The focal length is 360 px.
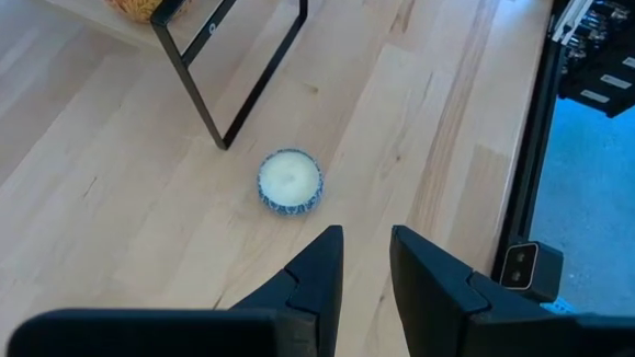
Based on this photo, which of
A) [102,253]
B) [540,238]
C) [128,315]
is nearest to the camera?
[128,315]

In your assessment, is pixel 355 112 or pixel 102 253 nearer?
pixel 102 253

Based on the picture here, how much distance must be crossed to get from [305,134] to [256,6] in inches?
7.39

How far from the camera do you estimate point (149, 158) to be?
36.8cm

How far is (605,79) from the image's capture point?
0.57 m

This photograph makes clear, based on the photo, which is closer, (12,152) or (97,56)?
(12,152)

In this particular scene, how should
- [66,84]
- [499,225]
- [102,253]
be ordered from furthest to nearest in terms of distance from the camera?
[66,84] → [499,225] → [102,253]

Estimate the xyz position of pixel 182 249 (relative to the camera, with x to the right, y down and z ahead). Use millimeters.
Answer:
(-126, 67, 338)

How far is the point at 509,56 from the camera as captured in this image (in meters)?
0.44

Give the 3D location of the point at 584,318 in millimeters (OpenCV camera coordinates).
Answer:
(27, 14, 34)

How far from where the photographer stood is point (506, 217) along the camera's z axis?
1.202 ft

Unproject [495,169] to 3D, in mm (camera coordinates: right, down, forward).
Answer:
(196, -10, 383)

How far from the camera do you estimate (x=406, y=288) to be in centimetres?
8.6

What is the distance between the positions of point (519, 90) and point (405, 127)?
0.16m

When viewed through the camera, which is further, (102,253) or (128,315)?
(102,253)

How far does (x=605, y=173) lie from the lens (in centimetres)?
126.5

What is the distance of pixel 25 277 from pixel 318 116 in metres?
0.31

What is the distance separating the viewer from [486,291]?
6.4cm

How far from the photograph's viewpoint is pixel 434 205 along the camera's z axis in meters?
0.36

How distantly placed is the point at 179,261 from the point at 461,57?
15.51 inches

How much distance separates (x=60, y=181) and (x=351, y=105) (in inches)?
12.02

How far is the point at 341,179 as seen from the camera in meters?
0.37

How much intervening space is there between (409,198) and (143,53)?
341 mm
